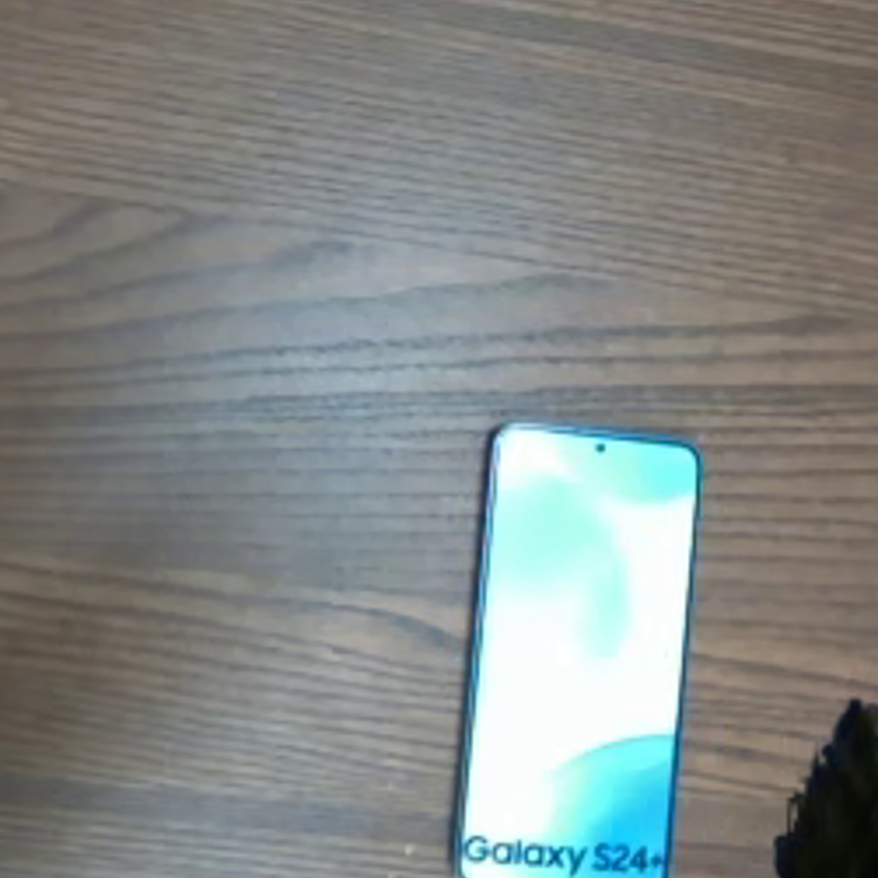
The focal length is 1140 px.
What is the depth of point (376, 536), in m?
0.39
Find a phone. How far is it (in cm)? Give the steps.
Location: (568, 792)
Edges: (475, 654), (684, 673)
Size in pixels = sqrt((684 - 475)^2 + (673 - 654)^2) = 210 px
Physical size: about 7.4 cm
Depth = focal length * physical size / size in pixels = 1140 * 7.4 / 210 = 40.2 cm
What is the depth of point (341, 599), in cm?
38.9
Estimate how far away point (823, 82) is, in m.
0.42
